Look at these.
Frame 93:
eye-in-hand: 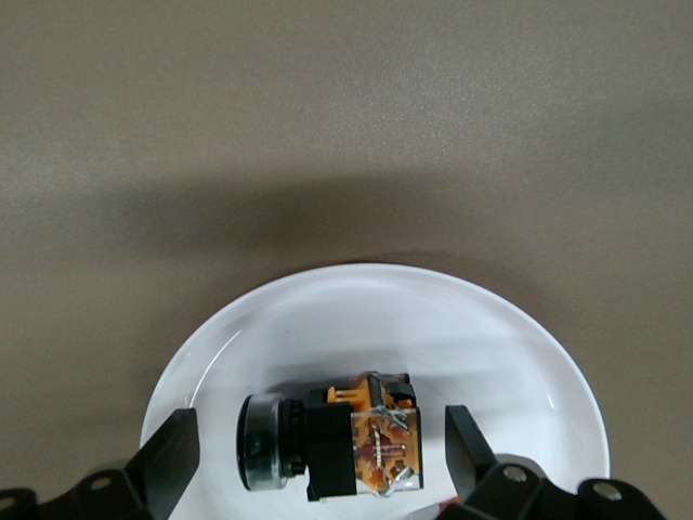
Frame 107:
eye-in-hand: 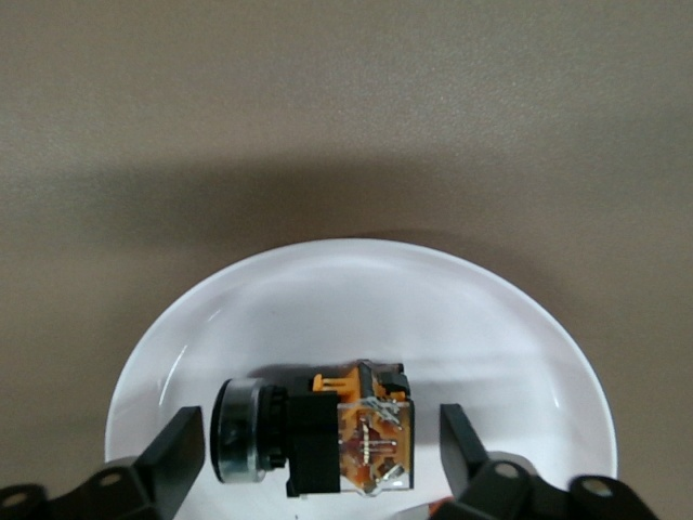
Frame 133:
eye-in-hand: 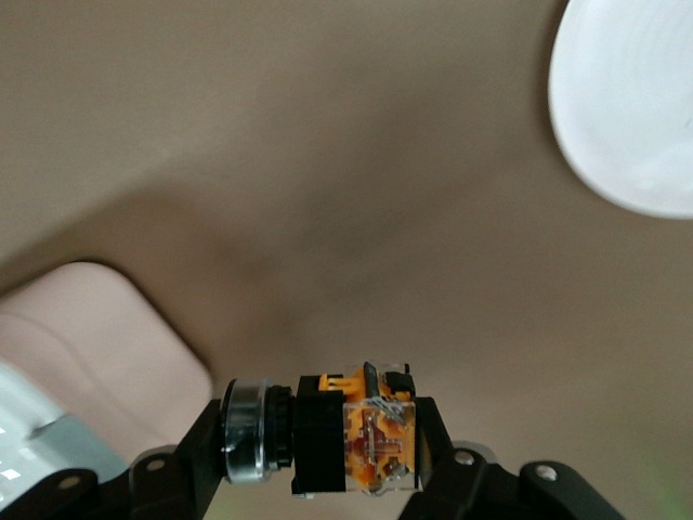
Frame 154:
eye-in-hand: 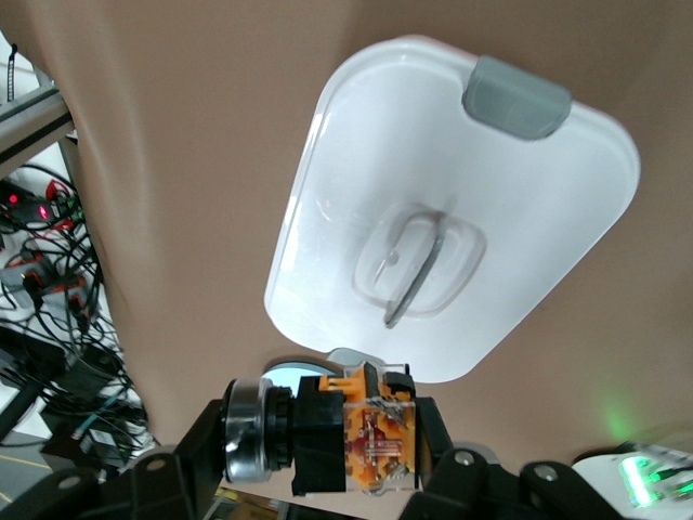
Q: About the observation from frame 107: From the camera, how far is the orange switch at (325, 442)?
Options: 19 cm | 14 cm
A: 14 cm
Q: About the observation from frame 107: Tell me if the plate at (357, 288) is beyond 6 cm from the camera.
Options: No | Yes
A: Yes
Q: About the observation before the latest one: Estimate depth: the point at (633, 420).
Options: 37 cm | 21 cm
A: 37 cm
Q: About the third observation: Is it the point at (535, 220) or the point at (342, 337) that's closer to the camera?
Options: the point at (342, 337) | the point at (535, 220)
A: the point at (535, 220)
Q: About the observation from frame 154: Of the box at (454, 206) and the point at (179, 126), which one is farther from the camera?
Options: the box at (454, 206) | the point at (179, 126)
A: the point at (179, 126)
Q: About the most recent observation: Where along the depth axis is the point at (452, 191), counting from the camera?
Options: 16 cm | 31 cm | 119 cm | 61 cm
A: 31 cm
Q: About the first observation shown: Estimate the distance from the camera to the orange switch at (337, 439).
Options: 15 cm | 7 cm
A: 15 cm
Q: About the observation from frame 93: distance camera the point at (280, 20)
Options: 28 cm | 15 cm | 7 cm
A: 15 cm
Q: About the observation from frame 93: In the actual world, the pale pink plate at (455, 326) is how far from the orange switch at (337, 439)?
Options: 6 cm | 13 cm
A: 6 cm
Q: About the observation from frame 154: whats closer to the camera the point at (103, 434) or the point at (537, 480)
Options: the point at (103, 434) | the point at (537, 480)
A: the point at (537, 480)
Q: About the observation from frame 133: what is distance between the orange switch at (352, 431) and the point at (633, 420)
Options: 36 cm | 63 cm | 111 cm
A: 36 cm
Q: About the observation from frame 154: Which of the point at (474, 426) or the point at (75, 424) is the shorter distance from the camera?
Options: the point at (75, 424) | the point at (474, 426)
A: the point at (474, 426)
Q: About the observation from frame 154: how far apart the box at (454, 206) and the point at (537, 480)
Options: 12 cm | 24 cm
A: 24 cm
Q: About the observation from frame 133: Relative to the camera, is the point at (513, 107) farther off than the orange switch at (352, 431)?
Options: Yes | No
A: Yes
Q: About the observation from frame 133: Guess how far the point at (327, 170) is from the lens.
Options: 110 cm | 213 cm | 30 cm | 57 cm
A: 30 cm
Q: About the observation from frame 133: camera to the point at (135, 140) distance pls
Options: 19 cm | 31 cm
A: 31 cm
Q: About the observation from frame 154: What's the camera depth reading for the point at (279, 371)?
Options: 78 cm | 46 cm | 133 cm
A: 78 cm
